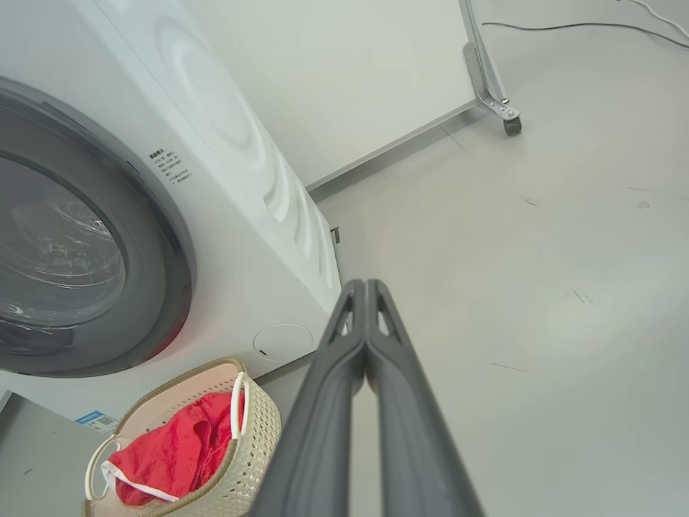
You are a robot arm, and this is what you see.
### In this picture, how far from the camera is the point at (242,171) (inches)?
21.2

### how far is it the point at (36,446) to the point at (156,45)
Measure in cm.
113.5

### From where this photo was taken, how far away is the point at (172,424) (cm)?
57.9

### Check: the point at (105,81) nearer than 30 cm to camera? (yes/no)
No

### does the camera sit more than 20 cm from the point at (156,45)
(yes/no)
Yes

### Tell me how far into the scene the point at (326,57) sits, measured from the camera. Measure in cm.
90.2

